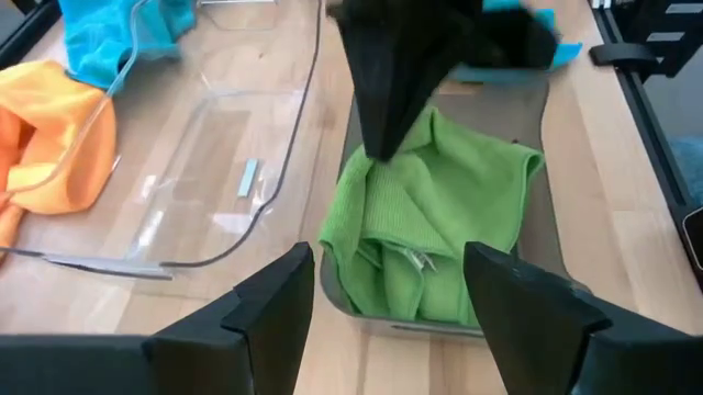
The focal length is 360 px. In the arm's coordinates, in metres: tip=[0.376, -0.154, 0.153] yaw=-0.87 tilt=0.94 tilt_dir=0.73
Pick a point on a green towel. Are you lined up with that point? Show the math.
Green towel: pixel (433, 201)
Where the gripper would land if lowered vertically: (380, 360)
Gap right in the image ≈ 0.040 m
Gap up in the image ≈ 0.091 m
Image right, in the arm's axes = (cos(yaw), sin(yaw)) = (cos(-0.87), sin(-0.87)) = (0.645, -0.764)
Image up, in the arm's axes = (-sin(yaw), cos(yaw)) = (0.764, 0.645)
Move = gap right × image right + gap up × image up = 0.040 × (0.645, -0.764) + 0.091 × (0.764, 0.645) = (0.095, 0.028) m
Goal = tip + move = (0.376, -0.154) + (0.095, 0.028) = (0.471, -0.126) m
Length of the move = √(0.095² + 0.028²) = 0.099 m
Lined up (within 0.02 m)? 0.099 ≥ 0.02, so no
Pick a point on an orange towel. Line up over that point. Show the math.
Orange towel: pixel (47, 102)
Where the gripper would land if lowered vertically: (380, 360)
Gap right in the image ≈ -0.301 m
Gap up in the image ≈ 0.214 m
Image right, in the arm's axes = (cos(yaw), sin(yaw)) = (cos(-0.87), sin(-0.87)) = (0.645, -0.764)
Image up, in the arm's axes = (-sin(yaw), cos(yaw)) = (0.764, 0.645)
Move = gap right × image right + gap up × image up = -0.301 × (0.645, -0.764) + 0.214 × (0.764, 0.645) = (-0.031, 0.368) m
Goal = tip + move = (0.376, -0.154) + (-0.031, 0.368) = (0.345, 0.214) m
Length of the move = √((-0.031)² + 0.368²) = 0.369 m
Lined up before the move (within 0.02 m)? 0.369 ≥ 0.02, so no
